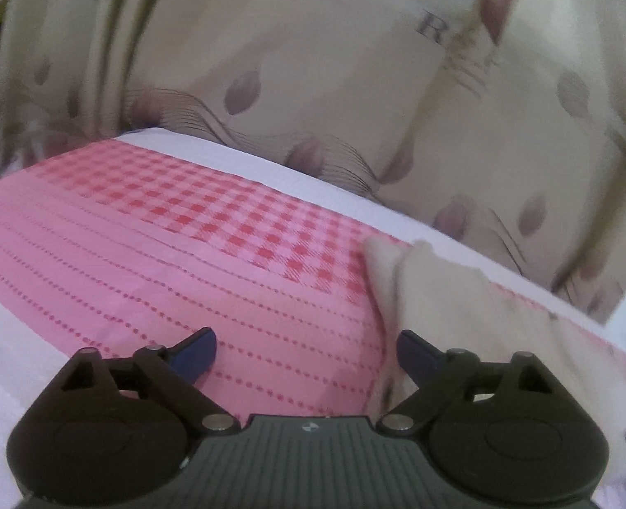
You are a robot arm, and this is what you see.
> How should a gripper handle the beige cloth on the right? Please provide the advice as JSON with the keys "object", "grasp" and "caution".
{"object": "beige cloth", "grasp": "pinch a raised fold gently and lift slowly", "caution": "avoid catching the pink cloth underneath"}
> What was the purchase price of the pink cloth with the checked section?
The photo cannot show that.
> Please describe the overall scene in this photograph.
A pink cloth with a red-and-white checked section lies on a white surface, with a beige cloth draped over its right side. Patterned fabric hangs in the background. Two dark gripper fingers are visible at the bottom of the image.
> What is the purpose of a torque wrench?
A torque wrench tightens a fastener to a specified torque.
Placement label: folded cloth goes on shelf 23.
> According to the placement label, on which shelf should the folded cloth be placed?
Shelf 23.
> What's the depth of the point at 327,198 in this frame? Tell me briefly.
I'd estimate 39.4 centimeters.
> Which is closer to the camera if you compare the beige curtain at 313,88 and the point at 148,233? Tell me briefly.
The point at 148,233 sits closer.
